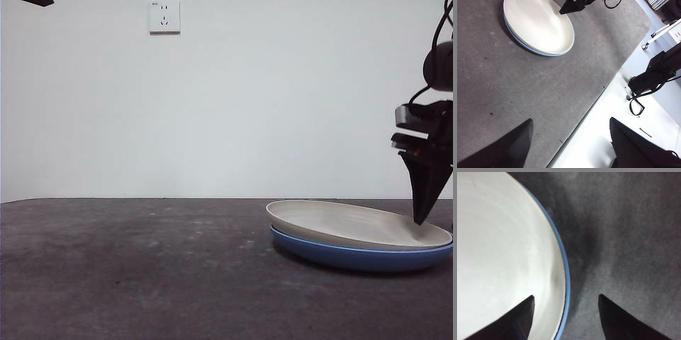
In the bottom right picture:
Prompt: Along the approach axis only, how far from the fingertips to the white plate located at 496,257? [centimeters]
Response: 4.8 cm.

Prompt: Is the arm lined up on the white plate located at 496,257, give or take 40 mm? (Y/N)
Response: N

